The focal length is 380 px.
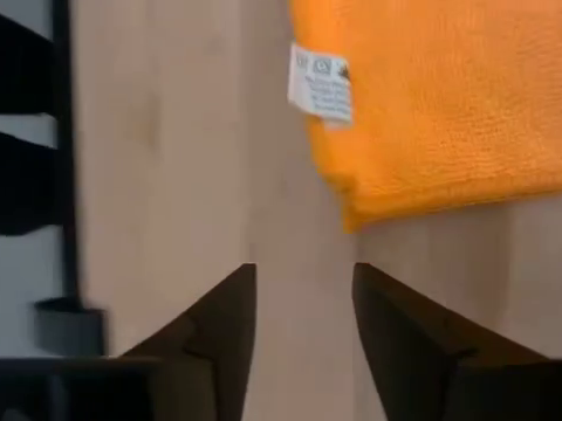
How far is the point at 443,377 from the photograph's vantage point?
62 mm

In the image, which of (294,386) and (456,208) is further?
(294,386)

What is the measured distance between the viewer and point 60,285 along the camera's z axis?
0.688ft

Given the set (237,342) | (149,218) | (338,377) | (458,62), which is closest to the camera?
(237,342)

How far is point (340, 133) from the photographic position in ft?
0.421

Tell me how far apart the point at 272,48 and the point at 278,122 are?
2.9cm

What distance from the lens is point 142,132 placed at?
0.180 metres

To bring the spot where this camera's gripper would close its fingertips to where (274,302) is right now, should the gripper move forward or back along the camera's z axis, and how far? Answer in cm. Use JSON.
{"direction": "forward", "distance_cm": 4.6}

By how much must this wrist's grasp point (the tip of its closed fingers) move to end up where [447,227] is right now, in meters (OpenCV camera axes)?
(0.046, -0.013, 0.017)

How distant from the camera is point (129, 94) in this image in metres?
0.182

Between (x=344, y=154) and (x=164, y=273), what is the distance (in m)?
0.104

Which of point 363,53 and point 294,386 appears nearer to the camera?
point 363,53

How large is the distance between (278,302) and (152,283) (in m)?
0.067

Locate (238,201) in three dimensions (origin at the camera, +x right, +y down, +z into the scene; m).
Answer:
(-0.018, -0.004, 0.160)

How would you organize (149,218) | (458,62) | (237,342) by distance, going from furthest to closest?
(149,218) > (458,62) > (237,342)

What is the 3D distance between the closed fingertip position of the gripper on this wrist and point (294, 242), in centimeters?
4.1

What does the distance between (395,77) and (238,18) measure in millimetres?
73

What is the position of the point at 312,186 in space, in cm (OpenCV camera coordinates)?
(1.2, -0.9, 14.6)

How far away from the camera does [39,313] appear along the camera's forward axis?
20.9cm

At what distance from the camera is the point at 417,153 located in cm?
12.0

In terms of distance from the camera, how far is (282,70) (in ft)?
0.486

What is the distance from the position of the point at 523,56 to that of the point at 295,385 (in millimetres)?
139

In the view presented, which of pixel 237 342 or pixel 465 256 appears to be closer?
pixel 237 342

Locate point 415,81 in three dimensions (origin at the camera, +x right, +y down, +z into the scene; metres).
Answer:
(0.042, -0.041, 0.120)

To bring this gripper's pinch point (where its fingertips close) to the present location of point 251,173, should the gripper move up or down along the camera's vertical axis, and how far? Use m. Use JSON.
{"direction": "up", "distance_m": 0.034}

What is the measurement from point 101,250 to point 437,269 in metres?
0.161

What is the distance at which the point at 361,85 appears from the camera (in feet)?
0.413
